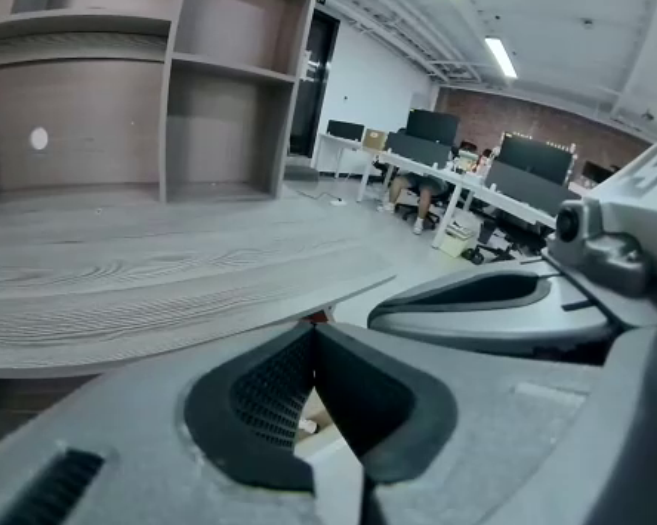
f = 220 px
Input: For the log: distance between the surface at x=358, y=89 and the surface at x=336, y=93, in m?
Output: Just about 0.479m.
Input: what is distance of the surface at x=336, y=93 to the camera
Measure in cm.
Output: Around 294.6cm.
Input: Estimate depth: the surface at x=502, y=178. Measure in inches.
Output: That's 61.3in.
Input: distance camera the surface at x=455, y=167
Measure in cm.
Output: About 191.8cm.
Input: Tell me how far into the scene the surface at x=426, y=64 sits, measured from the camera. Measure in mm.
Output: Depth: 3136mm.
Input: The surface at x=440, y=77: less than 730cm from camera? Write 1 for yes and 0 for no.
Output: 1
